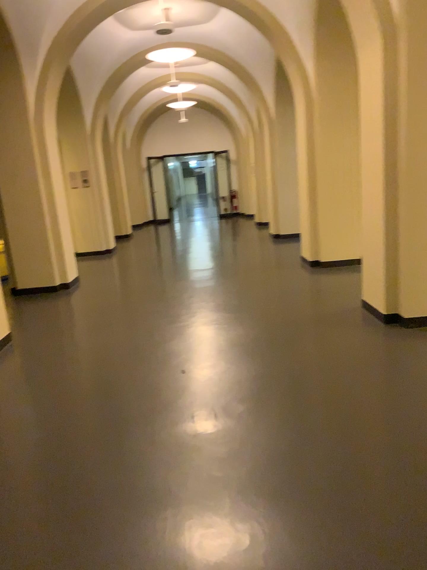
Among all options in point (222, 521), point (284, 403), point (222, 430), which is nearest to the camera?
point (222, 521)

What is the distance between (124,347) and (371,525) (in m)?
2.67

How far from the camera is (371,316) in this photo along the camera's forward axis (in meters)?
4.29

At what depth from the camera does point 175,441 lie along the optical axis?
8.42 feet

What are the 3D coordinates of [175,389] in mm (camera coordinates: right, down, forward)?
(-249, 748, 3193)

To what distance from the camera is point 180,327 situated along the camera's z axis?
4.49 metres

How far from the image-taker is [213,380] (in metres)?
3.28

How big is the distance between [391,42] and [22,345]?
13.2 ft

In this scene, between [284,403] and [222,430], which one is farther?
[284,403]

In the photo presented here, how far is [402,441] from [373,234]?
2.11 m

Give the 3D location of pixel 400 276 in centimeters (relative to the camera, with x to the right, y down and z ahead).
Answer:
(158, -2, 398)

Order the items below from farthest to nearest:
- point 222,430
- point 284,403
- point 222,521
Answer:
point 284,403
point 222,430
point 222,521

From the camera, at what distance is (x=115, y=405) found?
303cm

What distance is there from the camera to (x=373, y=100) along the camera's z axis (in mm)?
3871

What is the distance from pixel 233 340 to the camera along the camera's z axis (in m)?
4.02

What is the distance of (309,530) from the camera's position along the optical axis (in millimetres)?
1857

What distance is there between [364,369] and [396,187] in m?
1.57

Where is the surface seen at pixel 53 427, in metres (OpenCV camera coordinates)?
(-0.95, 0.88, 2.81)

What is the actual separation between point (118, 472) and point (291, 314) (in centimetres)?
260

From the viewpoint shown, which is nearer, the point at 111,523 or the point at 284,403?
the point at 111,523

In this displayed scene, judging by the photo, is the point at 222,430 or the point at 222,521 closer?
the point at 222,521

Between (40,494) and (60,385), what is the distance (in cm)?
126

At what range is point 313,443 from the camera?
244 cm
